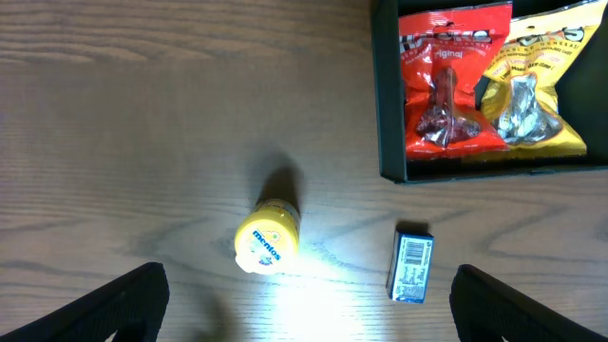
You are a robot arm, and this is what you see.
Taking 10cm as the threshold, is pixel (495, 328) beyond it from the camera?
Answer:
No
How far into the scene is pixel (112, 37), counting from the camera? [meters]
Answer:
Around 0.341m
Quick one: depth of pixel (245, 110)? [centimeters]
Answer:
Around 34.7cm
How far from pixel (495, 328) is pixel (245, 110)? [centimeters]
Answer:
Around 31.6cm
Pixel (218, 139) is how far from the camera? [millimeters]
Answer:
Around 350mm
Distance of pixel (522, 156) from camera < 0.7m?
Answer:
Yes
